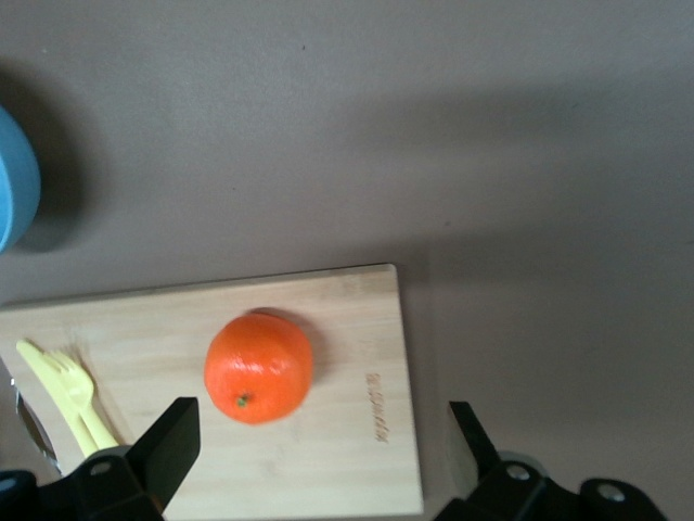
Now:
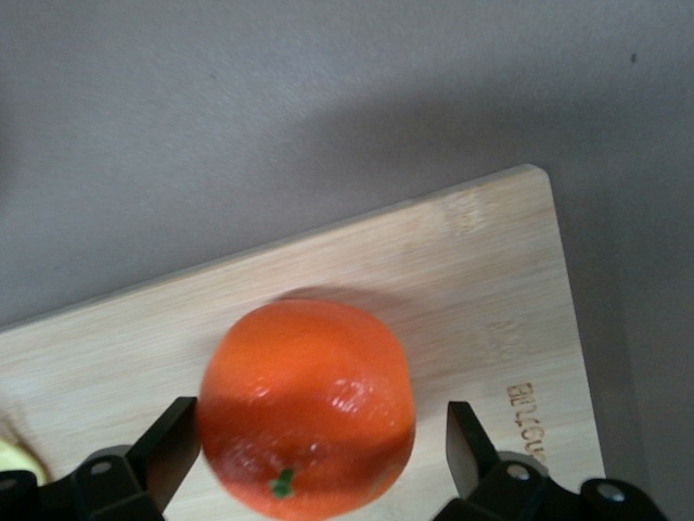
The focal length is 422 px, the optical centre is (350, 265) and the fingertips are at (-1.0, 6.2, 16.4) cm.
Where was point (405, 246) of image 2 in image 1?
[321, 296]
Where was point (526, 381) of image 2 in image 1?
[376, 372]
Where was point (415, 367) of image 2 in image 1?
[319, 357]
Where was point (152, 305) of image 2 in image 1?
[180, 302]
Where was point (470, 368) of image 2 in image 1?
[347, 361]
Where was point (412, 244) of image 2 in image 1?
[325, 295]
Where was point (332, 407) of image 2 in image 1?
[270, 371]
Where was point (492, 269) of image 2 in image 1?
[364, 314]
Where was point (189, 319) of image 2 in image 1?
[200, 313]
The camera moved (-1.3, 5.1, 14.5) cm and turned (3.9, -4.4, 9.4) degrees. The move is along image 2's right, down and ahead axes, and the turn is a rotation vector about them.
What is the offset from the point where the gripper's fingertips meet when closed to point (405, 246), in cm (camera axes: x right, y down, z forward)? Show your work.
Match in image 1: (321, 296)
Lens distortion: small
Without the rotation = (321, 296) rotated by (-3.9, 4.4, -9.4) degrees = (361, 327)
Disparity in y = 327 - 246 = 81 px
Pixels from centre = 327 - 265 = 62 px
Depth = (focal length * move down - pixels from centre * move ahead) / disparity = (422 * 5.1 - 62 * 14.5) / 81 = (2152.2 - 899) / 81 = 1253.2 / 81 = 15.5 cm
Right of the camera = (x - centre x) * depth / focal length = (405 - 350) * 15.5 / 422 = 2.0 cm
Down from the camera = (y - centre y) * depth / focal length = (246 - 265) * 15.5 / 422 = -0.7 cm
From the fingertips = (right, down, depth) - fingertips = (2.0, -0.7, 15.5) - (-1.0, 6.2, 16.4) = (3.0, -6.9, -0.9) cm
Between the fingers? no
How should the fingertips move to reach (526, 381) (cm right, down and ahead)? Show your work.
Match in image 1: (376, 372)
Lens distortion: small
Without the rotation = (376, 372) rotated by (-3.9, 4.4, -9.4) degrees = (430, 396)
Disparity in x = 430 - 526 = -96 px
Pixels from centre = 430 - 350 = 80 px
Depth = (focal length * move right - pixels from centre * move ahead) / disparity = (422 * (-1.3) - 80 * 14.5) / (-96) = (-548.6 - 1160) / (-96) = -1708.6 / (-96) = 17.8 cm
Right of the camera = (x - centre x) * depth / focal length = (526 - 350) * 17.8 / 422 = 7.4 cm
Down from the camera = (y - centre y) * depth / focal length = (381 - 265) * 17.8 / 422 = 4.9 cm
From the fingertips = (right, down, depth) - fingertips = (7.4, 4.9, 17.8) - (-1.0, 6.2, 16.4) = (8.4, -1.3, 1.4) cm
Between the fingers? no
